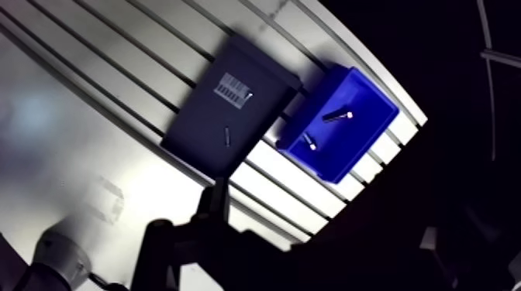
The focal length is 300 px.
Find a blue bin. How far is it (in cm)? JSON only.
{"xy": [343, 138], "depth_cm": 47.8}
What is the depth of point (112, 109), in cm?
46.2
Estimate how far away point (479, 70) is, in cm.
133.0
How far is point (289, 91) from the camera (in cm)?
44.8
